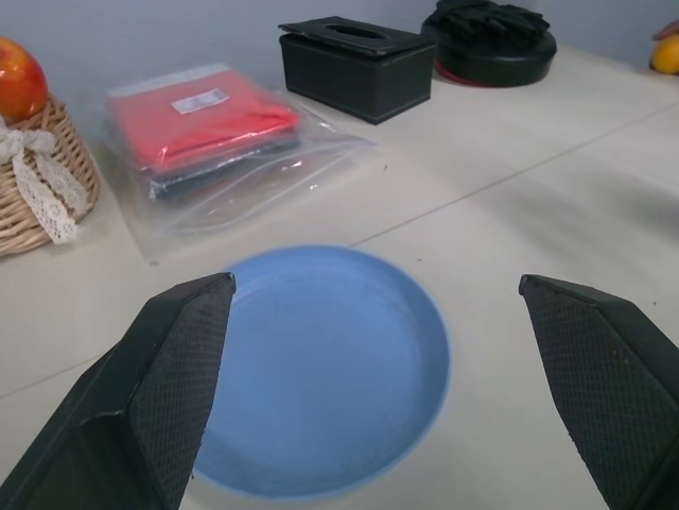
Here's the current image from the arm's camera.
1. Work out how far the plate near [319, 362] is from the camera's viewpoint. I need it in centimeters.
28.0 cm
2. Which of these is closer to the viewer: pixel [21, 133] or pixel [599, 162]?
pixel [21, 133]
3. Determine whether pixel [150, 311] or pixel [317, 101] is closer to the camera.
pixel [150, 311]
